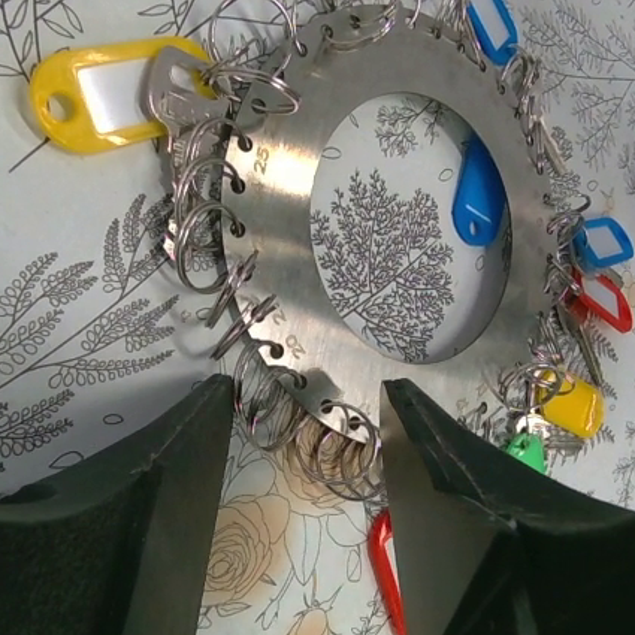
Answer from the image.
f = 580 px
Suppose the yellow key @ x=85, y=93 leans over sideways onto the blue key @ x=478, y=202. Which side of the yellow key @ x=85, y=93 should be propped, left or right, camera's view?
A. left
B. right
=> B.
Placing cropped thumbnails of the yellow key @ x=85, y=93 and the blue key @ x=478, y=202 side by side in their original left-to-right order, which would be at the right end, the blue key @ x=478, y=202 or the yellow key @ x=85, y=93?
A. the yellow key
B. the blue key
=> B.
